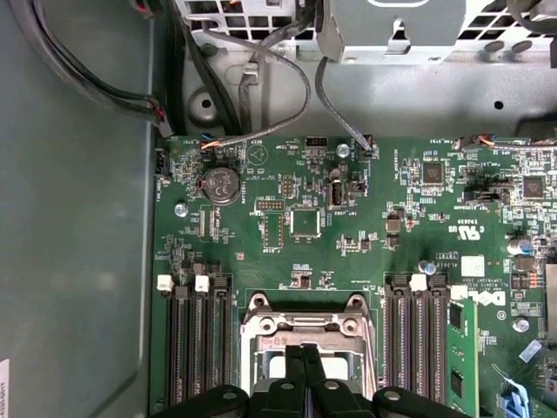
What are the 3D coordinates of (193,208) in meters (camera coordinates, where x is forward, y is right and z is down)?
(0.202, -0.050, -0.003)

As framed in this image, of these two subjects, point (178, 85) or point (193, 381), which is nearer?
point (193, 381)

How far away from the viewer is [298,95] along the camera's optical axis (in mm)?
220

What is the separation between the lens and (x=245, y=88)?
22.1 cm

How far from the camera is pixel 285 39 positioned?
0.657 ft

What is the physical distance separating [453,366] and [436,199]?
0.090 m

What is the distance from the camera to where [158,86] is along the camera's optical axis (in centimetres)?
20.6

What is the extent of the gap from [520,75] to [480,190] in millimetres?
84

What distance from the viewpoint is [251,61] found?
0.711 feet

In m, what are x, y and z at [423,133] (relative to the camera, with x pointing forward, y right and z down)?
(0.215, 0.091, -0.050)

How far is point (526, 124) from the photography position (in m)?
0.213

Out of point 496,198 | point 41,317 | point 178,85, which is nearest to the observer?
point 41,317

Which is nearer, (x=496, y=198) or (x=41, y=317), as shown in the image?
(x=41, y=317)

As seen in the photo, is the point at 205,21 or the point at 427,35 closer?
the point at 427,35

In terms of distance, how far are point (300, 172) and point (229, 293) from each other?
80 mm

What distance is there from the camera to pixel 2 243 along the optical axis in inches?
3.84

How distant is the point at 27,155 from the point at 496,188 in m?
0.224

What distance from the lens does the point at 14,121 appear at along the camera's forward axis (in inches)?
4.02

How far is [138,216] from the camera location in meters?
0.189

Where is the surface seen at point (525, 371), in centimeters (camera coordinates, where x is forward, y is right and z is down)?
(19.1, 13.8, 8.9)

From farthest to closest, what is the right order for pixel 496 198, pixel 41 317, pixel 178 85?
pixel 178 85
pixel 496 198
pixel 41 317

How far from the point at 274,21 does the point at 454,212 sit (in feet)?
0.492

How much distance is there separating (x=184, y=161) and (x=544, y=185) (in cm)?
21.0
